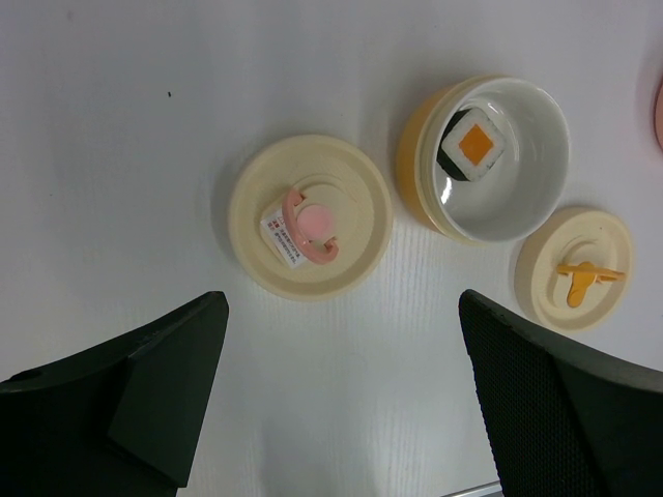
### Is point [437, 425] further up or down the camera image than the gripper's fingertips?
In the camera image, point [437, 425] appears further down.

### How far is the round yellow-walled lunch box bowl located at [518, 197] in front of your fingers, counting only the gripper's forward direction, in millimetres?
Around 147 mm to go.

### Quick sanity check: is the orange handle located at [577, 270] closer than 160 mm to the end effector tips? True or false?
False

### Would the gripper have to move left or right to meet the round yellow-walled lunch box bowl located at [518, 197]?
Right, judging by the image.

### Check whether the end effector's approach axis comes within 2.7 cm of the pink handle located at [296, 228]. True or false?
False

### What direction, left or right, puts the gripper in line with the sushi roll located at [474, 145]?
Right, that's it.

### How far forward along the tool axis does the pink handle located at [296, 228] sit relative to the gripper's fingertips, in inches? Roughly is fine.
Close to 4 in.

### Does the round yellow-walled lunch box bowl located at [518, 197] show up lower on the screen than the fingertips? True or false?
False.

